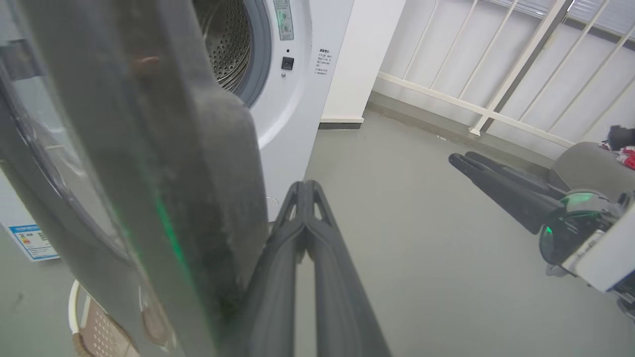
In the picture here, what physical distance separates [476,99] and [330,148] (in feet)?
4.068

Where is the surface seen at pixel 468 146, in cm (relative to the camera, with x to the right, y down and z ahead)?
(101.5, -16.6, 158.9)

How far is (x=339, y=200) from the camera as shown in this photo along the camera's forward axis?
907 mm

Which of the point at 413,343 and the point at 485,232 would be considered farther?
the point at 485,232

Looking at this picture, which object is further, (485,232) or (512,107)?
(512,107)

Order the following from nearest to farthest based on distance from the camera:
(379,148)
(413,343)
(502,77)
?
1. (413,343)
2. (379,148)
3. (502,77)

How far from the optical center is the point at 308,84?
0.479 metres

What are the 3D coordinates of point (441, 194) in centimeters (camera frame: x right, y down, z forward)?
(57.4, 10.3, 109.7)

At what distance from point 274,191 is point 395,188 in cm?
61.6

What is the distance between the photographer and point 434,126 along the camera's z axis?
5.531ft

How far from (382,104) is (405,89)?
241 millimetres

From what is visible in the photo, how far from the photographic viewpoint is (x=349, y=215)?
85.5 centimetres

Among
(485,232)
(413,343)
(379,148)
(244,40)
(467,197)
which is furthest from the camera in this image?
(379,148)

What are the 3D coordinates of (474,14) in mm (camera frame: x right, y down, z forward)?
(985, -971, 1442)

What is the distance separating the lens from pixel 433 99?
5.851ft

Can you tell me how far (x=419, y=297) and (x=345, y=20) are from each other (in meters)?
0.704

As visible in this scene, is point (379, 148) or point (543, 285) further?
point (379, 148)

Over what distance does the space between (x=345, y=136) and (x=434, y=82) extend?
0.905m

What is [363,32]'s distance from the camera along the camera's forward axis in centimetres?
109.3

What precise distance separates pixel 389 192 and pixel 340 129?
52.5cm

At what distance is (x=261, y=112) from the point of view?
1.638 feet

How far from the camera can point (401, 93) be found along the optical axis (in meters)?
1.860

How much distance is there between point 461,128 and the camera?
176.8 centimetres
